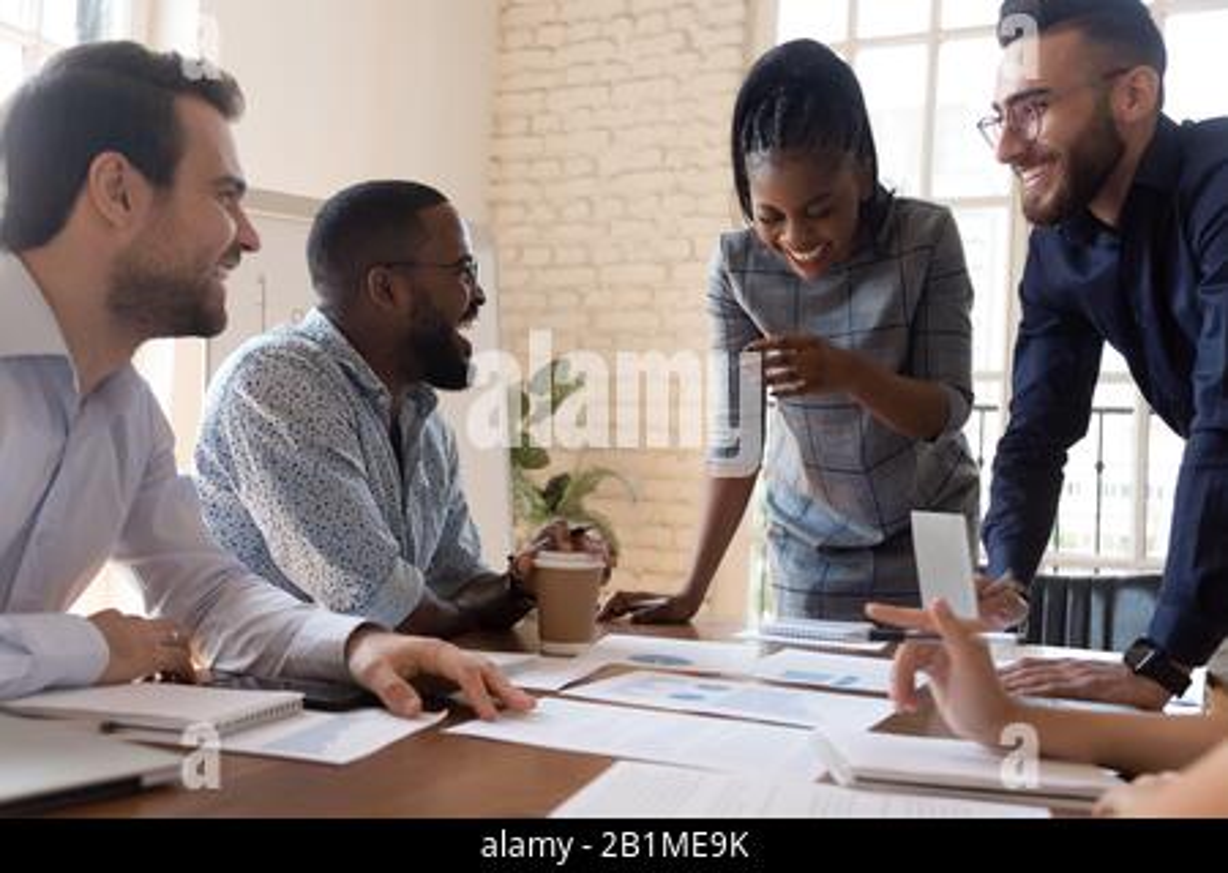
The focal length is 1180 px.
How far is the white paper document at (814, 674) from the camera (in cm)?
133.6
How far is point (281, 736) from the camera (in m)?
0.921
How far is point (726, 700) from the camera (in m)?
1.135
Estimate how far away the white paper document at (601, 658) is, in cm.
136.1
